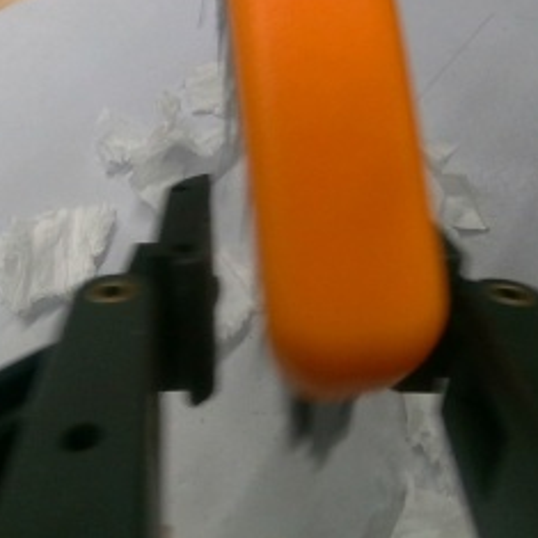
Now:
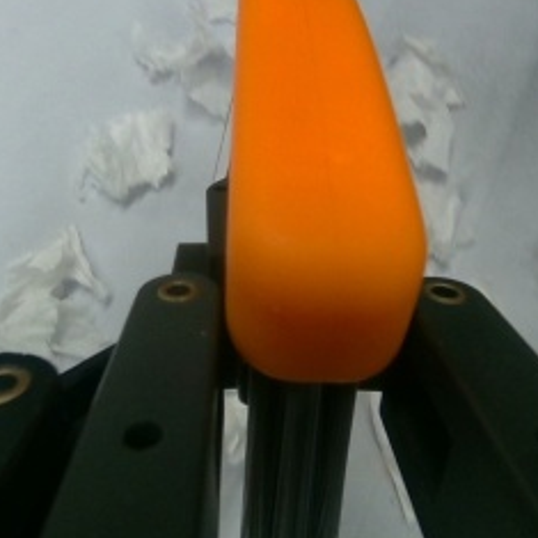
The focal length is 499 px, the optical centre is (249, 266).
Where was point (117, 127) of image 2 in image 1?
[45, 223]
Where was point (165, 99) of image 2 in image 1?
[116, 194]
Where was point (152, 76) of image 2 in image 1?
[108, 168]
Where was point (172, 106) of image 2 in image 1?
[121, 202]
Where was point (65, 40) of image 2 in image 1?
[29, 123]
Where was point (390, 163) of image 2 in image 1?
moved
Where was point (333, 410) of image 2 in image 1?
on the gripper
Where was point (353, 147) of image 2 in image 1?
moved
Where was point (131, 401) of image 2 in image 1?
on the gripper
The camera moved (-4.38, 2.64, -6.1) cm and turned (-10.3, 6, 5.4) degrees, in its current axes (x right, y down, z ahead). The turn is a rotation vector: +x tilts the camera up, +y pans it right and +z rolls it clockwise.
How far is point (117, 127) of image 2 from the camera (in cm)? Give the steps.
Same point in image 1: (45, 223)
Lens distortion: small
With the camera's turn undone = (45, 223) rotated by (10.3, -6, -5.4) degrees = (-34, 149)
Shift in x = -34 - 117 = -151 px
Pixels from centre = -34 - 249 = -283 px
Depth = (focal length · move right - pixels from centre · move ahead) / shift = (499 · (-4.38) - (-283) · (-6.1)) / (-151) = (-2185.62 - 1726.3) / (-151) = -3911.92 / (-151) = 25.9 cm
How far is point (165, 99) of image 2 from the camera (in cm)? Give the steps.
Same point in image 1: (116, 194)
Lens distortion: small
With the camera's turn undone = (116, 194) rotated by (10.3, -6, -5.4) degrees = (40, 111)
Shift in x = 40 - 165 = -125 px
Pixels from centre = 40 - 249 = -209 px
Depth = (focal length · move right - pixels from centre · move ahead) / shift = (499 · (-4.38) - (-209) · (-6.1)) / (-125) = (-2185.62 - 1274.9) / (-125) = -3460.52 / (-125) = 27.7 cm
